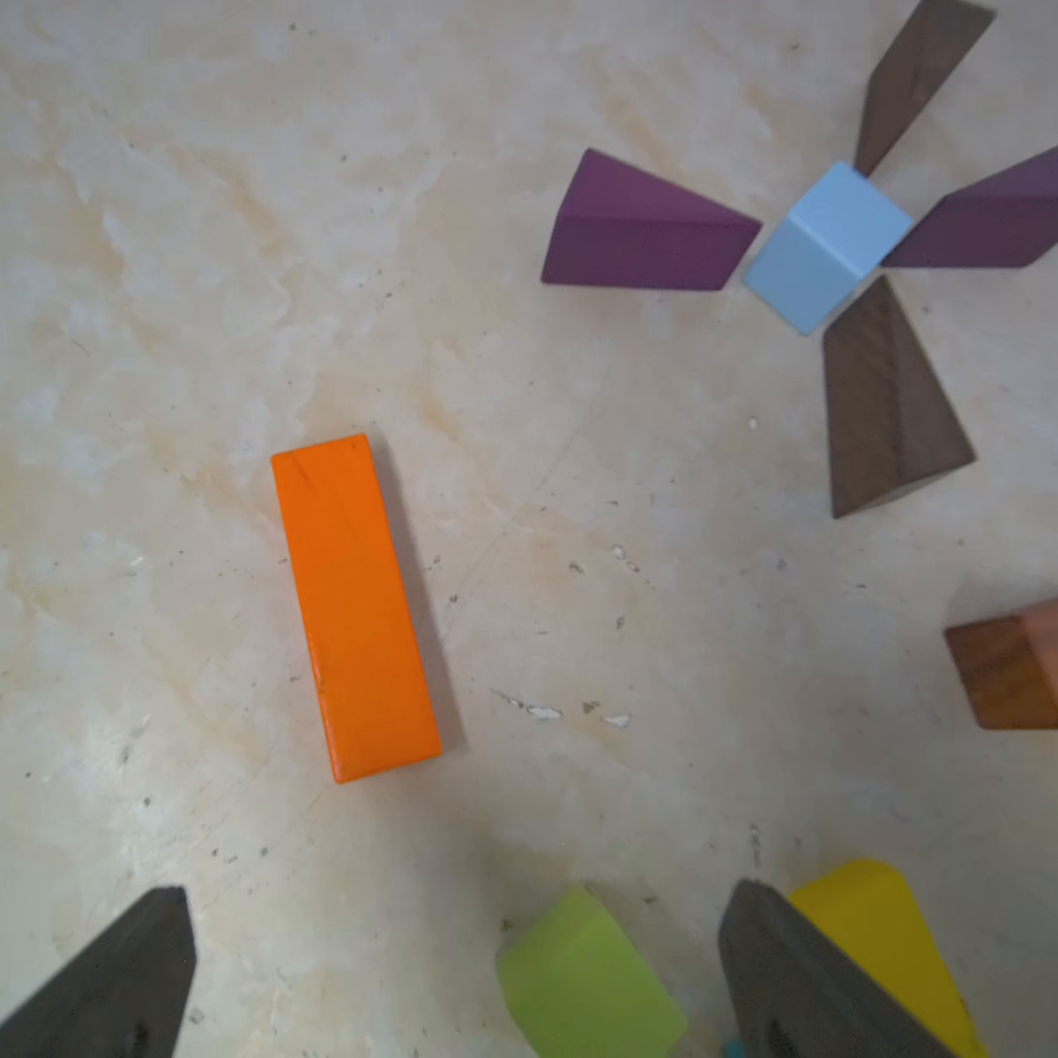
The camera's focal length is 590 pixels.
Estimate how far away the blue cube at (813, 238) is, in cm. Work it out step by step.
Actual size: about 2.9 cm
Opposite edges: (787, 215), (861, 281)
Size in the image = sqrt((861 - 787)^2 + (281 - 215)^2) = 99 px
Depth = focal length * actual size / size in the image = 590 * 2.9 / 99 = 17.3 cm
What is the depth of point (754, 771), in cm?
17.2
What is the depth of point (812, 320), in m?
0.20
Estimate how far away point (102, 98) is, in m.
0.21
